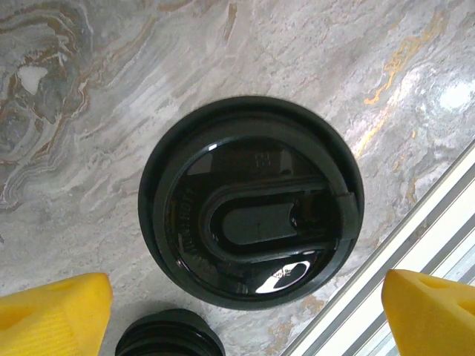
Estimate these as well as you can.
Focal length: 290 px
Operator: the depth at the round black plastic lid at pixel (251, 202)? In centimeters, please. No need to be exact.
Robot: Estimated at 10 centimeters.
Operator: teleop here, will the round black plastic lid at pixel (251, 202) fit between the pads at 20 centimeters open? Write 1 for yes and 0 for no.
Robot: 1
